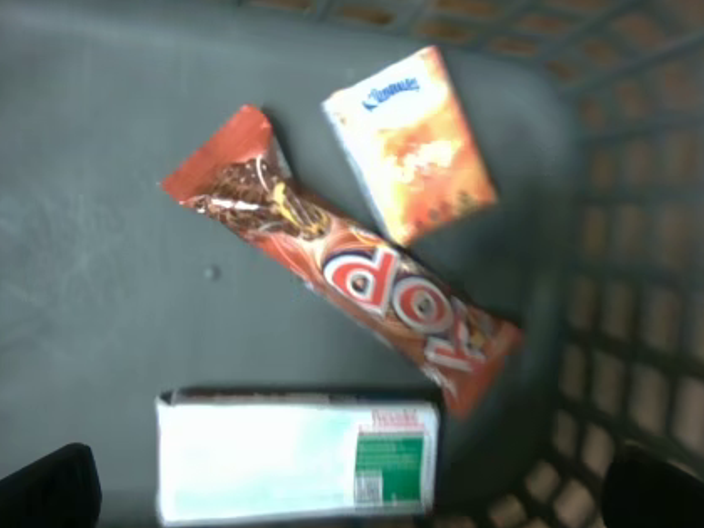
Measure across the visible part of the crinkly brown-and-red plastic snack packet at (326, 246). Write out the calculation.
Physical size ≈ 17.5 cm
Edges: (205, 145), (490, 384)
Size in pixels = √((490 - 205)² + (384 - 145)²) = 372 px
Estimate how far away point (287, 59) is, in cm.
24.5
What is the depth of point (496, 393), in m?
0.284
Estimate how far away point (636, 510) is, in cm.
8.5
